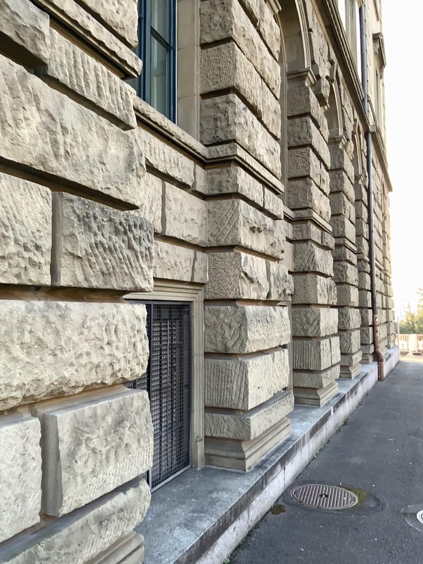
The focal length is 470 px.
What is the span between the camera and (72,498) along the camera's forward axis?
6.93 feet

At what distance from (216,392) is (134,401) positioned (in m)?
1.91

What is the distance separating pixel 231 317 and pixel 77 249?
2413 mm

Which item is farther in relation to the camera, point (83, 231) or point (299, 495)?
point (299, 495)

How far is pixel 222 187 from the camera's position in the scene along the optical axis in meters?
4.55

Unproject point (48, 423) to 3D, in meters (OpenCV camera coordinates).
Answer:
(-0.70, 0.64, 2.03)

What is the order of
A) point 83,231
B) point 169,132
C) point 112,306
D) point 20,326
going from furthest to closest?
point 169,132
point 112,306
point 83,231
point 20,326

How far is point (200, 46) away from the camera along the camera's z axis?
458cm

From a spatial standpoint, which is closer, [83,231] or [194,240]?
[83,231]

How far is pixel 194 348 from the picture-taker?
4.37 meters

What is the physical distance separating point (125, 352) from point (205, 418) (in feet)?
6.74

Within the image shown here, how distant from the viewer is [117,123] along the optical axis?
273 cm

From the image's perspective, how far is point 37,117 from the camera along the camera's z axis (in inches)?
81.1

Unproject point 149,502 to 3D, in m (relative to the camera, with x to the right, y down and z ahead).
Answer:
(-0.44, 1.63, 3.37)

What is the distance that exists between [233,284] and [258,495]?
190cm

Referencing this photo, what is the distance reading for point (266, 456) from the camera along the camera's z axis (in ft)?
15.3

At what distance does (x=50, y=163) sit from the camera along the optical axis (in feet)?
6.91

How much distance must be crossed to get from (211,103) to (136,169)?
77.8 inches

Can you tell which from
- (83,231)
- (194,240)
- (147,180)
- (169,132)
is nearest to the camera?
(83,231)

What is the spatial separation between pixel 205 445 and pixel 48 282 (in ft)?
9.39

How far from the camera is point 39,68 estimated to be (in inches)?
87.3

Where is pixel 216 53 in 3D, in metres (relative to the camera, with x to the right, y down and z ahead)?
(0.05, -2.17, 4.56)

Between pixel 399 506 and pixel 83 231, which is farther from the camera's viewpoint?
pixel 399 506
